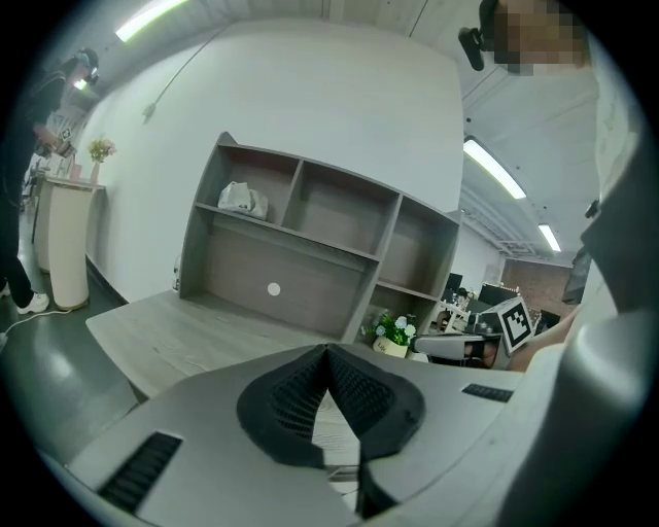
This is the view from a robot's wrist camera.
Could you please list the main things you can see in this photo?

There is a grey desk with shelves, a white bag-like item, a potted plant with flowers, a vase of flowers on a stand, ceiling lights, people, and a black and grey gripper.

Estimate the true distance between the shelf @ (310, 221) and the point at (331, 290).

~26.9cm.

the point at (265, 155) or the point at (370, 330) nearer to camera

The point at (265, 155).

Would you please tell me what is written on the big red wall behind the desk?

The wall behind the desk is actually white, and I see no writing on it.

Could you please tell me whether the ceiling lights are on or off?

The ceiling lights are on.

